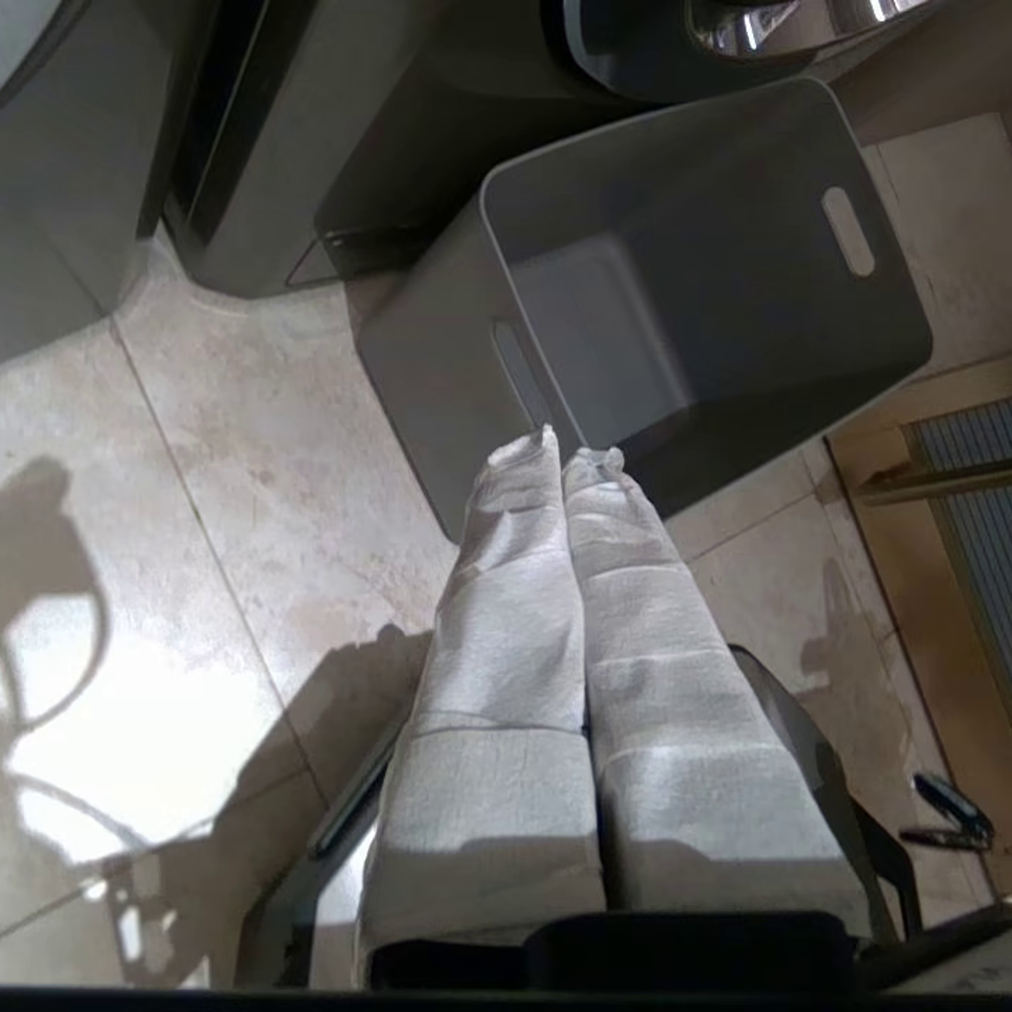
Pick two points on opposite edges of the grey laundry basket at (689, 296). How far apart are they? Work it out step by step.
Physical size ≈ 44.4 cm
Edge pixels: (390, 421), (885, 215)
Size in pixels = √((885 − 390)² + (421 − 215)²) = 536 px
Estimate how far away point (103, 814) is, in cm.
69.7
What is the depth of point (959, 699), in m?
1.064
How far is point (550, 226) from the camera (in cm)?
81.1
